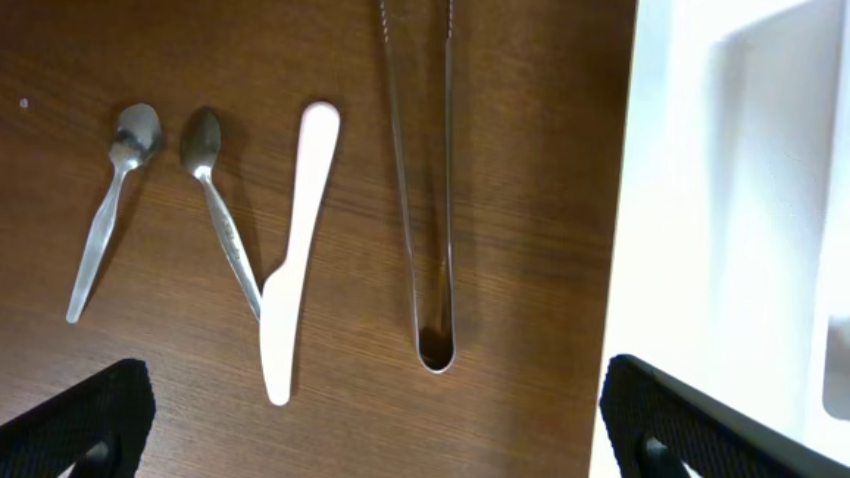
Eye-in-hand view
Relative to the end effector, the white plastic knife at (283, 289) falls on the left.
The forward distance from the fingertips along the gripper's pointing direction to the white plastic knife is 159 mm.
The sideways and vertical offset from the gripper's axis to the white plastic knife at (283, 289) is 56 mm left and 88 mm down.
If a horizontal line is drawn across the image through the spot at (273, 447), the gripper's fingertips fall above it.
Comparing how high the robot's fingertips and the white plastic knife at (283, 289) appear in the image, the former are lower.
